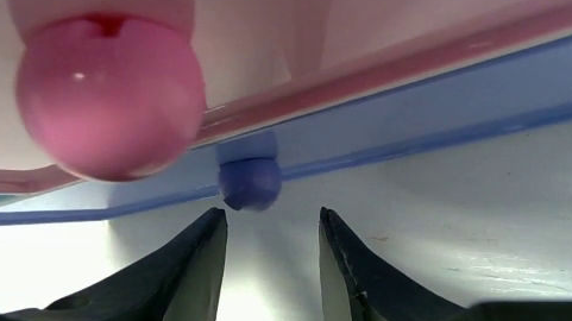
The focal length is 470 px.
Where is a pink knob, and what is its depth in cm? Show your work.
Position in the image: (110, 88)
Endpoints: (17, 98), (205, 98)
Size in the image = 205 - 17 = 188 px
True size ≈ 3.0 cm
Distance = focal length · true size / size in the image = 470 · 3.0 / 188 = 7.5 cm
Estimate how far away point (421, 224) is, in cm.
14.8
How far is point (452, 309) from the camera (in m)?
0.074
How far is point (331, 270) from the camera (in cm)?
11.2
